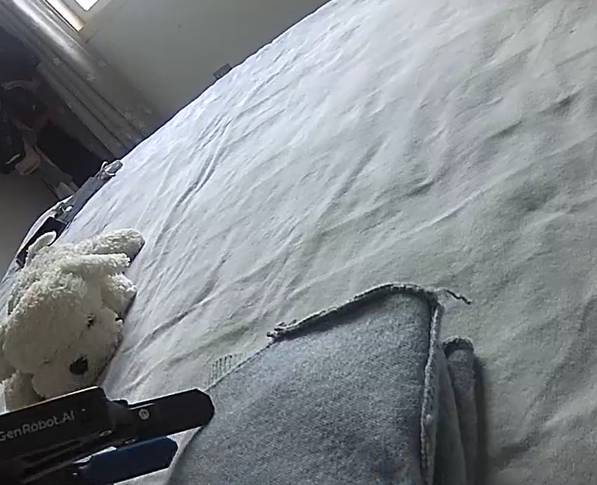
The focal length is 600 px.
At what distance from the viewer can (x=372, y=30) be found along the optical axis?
0.85m

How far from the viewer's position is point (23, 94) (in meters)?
2.36

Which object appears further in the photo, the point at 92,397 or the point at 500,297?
the point at 500,297

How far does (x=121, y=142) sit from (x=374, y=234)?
238.8cm

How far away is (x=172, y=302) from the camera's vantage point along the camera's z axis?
1.828 ft

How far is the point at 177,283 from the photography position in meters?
0.59

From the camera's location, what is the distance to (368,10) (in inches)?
39.25

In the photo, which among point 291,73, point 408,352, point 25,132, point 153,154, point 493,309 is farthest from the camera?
point 25,132

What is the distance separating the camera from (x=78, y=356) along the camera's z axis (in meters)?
0.56

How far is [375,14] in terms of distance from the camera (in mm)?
915

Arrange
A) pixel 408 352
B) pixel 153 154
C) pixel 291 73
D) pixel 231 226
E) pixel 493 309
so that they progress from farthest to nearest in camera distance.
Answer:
pixel 153 154
pixel 291 73
pixel 231 226
pixel 493 309
pixel 408 352

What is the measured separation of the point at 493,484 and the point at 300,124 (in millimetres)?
571

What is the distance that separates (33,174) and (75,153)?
222 millimetres

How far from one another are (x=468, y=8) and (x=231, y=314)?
0.46 metres

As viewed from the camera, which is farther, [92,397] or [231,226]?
[231,226]

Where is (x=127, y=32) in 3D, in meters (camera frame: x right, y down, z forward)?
(-0.748, -0.954, 2.462)

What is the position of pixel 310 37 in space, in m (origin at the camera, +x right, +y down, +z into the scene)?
(0.021, -0.405, 1.124)

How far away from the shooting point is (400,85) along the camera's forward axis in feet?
1.93

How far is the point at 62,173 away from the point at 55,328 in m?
2.29

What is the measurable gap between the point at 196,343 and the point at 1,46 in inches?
93.12

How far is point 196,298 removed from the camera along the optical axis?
527 mm

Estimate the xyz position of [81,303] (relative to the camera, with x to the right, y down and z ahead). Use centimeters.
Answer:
(-21.7, 5.5, 56.8)

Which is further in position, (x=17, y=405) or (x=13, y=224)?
(x=13, y=224)
